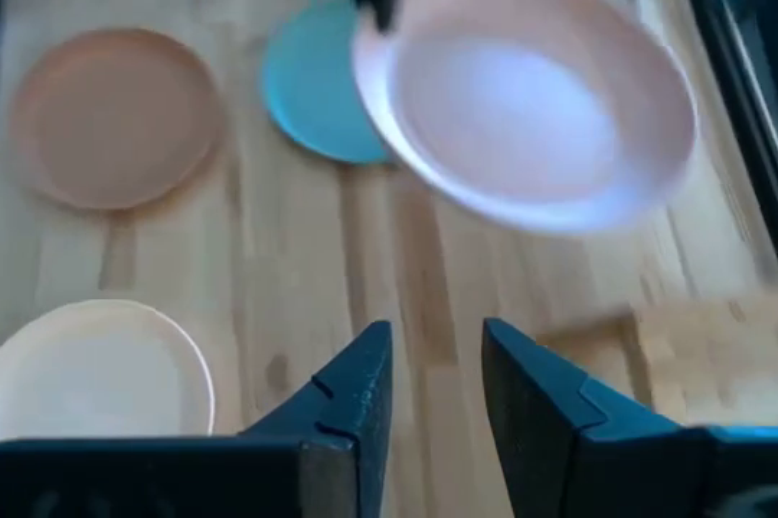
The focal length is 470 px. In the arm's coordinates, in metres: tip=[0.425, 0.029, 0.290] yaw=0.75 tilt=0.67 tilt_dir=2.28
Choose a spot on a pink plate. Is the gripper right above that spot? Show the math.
Pink plate: pixel (529, 107)
Where the gripper would land: (395, 391)
Error right in the picture ≈ 0.074 m
Error up in the picture ≈ 0.155 m
Picture right, in the arm's axes = (cos(yaw), sin(yaw)) = (cos(0.75), sin(0.75)) = (0.732, 0.682)
Picture up, in the arm's axes = (-sin(yaw), cos(yaw)) = (-0.682, 0.732)
Move = error right × picture right + error up × picture up = 0.074 × (0.732, 0.682) + 0.155 × (-0.682, 0.732) = (-0.052, 0.164) m
Goal = tip + move = (0.425, 0.029) + (-0.052, 0.164) = (0.373, 0.193) m
Distance to move = √((-0.052)² + 0.164²) = 0.172 m
Lined up (within 0.02 m)? 0.172 ≥ 0.02, so no
